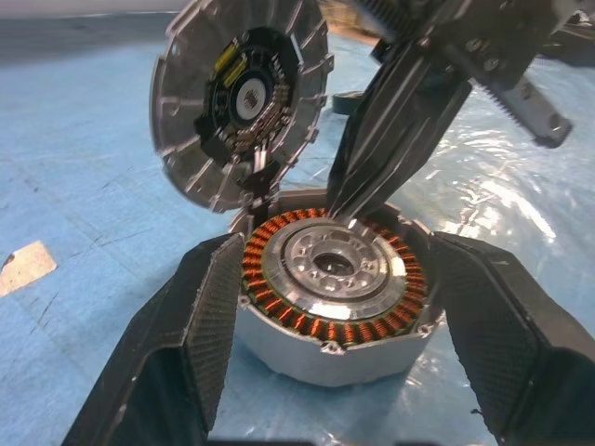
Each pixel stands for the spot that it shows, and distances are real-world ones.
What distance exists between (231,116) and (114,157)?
0.16 m

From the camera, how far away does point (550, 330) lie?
6.1cm

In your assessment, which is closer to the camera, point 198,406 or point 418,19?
point 198,406

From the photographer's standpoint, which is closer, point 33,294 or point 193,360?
point 193,360

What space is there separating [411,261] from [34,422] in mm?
147

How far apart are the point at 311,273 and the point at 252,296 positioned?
0.03m

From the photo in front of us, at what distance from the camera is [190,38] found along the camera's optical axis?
0.10 m

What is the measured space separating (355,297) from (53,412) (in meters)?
0.11

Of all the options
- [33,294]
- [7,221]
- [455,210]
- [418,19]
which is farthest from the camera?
[455,210]

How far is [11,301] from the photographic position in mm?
154

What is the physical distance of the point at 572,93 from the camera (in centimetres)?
46.6

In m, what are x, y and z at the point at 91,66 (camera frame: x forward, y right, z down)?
(0.390, -0.222, -0.170)

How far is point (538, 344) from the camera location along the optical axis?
60 millimetres

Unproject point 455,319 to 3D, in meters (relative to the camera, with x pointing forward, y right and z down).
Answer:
(0.088, 0.038, 0.023)

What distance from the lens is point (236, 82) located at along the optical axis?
0.419 ft

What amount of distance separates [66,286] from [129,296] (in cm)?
2.9

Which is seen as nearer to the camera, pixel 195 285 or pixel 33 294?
pixel 195 285

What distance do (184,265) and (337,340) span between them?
2.48 inches

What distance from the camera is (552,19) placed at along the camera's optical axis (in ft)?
0.39

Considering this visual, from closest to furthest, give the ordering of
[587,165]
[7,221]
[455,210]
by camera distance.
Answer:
[7,221] < [455,210] < [587,165]

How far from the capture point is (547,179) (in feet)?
0.94

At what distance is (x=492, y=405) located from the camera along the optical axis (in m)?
0.07

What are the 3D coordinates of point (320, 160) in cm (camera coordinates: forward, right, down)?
(27.6, 1.7, -4.8)
